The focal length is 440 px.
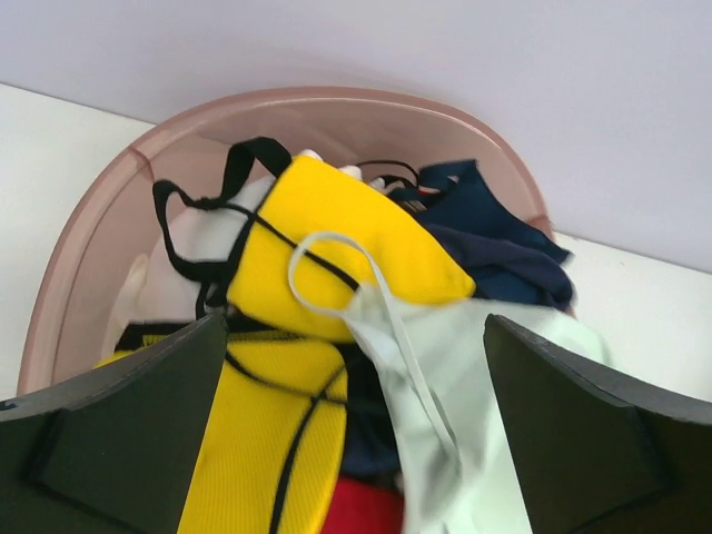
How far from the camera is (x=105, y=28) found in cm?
30.6

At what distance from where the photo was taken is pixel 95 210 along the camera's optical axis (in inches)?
8.90

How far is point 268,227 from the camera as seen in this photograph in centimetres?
25.1

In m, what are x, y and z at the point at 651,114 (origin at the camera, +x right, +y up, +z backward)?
(0.237, 0.129, -0.349)

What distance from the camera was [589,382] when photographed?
0.286ft

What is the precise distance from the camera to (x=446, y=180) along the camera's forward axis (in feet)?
1.127

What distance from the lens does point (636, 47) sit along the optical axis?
291 millimetres

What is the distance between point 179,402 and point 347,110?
245 millimetres

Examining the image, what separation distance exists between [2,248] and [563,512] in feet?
1.350

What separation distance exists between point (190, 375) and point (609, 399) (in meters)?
0.100

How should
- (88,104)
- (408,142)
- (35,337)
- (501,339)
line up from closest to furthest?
(501,339) < (35,337) < (408,142) < (88,104)

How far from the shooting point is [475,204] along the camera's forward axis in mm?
334

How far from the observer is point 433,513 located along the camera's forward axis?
0.212 m

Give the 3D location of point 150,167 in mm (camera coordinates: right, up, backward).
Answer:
(-115, 59, -239)

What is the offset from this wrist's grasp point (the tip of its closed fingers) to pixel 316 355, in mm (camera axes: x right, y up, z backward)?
(-19, -24, -69)

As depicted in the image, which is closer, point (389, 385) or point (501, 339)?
point (501, 339)

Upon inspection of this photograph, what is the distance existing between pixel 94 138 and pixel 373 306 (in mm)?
320

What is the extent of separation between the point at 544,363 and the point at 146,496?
9.5cm

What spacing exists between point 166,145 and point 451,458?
22.6 cm

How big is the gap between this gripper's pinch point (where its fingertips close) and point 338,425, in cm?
7.6

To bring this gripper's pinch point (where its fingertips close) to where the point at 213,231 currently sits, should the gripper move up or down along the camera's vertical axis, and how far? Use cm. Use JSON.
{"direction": "up", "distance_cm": 4.2}

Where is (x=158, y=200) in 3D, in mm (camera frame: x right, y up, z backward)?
(-112, 41, -243)

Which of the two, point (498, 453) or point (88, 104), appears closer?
point (498, 453)

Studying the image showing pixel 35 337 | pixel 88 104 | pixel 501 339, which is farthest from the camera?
pixel 88 104

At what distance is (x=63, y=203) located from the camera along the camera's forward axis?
36.3 centimetres

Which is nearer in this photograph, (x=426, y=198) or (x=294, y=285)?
(x=294, y=285)

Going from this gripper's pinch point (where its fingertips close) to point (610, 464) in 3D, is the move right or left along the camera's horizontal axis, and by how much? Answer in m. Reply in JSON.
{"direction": "right", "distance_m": 0.046}
